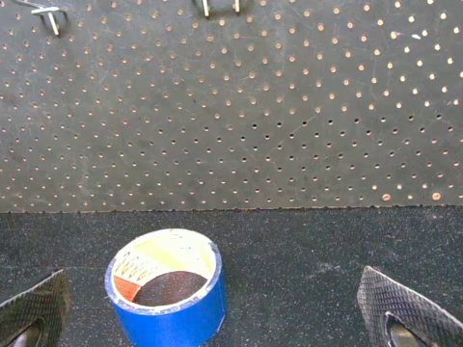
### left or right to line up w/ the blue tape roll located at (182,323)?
left

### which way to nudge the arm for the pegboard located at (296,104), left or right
right

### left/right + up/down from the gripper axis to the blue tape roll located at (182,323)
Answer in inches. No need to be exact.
left by 1 in, down by 5 in

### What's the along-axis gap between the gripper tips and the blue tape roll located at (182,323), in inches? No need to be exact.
3 in

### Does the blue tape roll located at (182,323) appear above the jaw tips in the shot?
no

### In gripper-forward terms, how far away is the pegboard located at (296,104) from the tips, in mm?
239 mm

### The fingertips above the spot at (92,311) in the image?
yes

